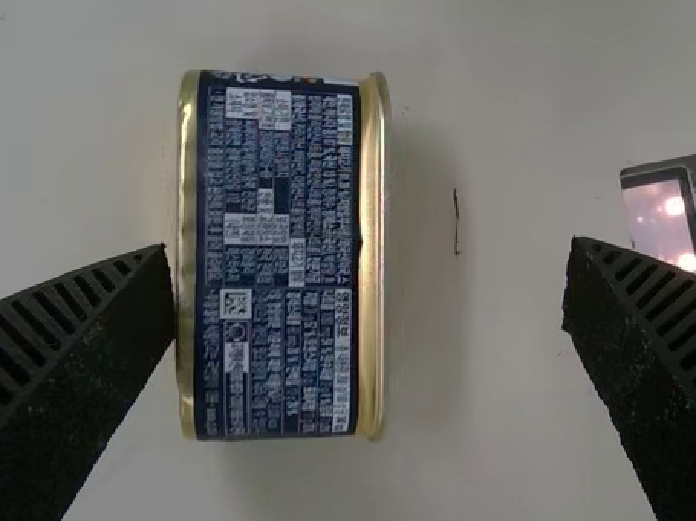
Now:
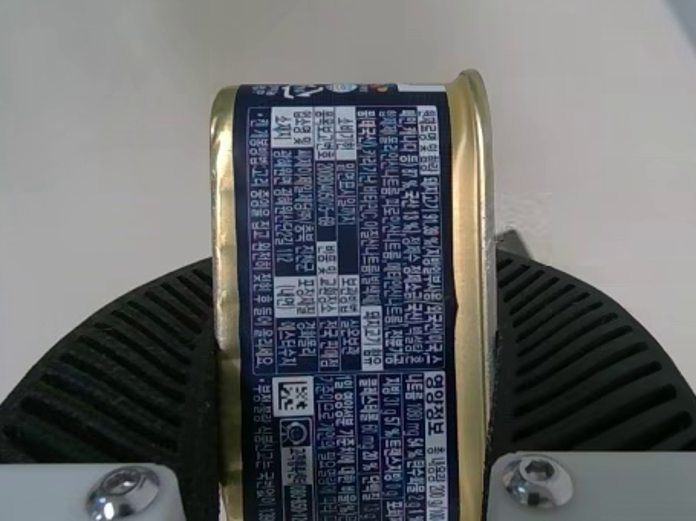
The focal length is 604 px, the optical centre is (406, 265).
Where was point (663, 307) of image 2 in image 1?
out of view
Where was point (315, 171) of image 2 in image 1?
moved
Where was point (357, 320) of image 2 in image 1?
moved
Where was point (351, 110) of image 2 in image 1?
moved
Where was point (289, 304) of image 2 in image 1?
moved
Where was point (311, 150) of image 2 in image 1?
moved
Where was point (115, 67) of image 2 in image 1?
out of view
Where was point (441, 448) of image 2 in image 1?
moved
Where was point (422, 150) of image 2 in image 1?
moved
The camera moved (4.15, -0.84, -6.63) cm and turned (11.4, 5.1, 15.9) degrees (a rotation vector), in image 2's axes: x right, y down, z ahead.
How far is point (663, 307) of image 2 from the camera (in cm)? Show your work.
In image 1: out of view, so can't triangulate
Depth by eye ≈ 35.2 cm
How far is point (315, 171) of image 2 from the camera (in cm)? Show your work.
In image 1: it moved, so can't triangulate
Depth by eye ≈ 9.4 cm
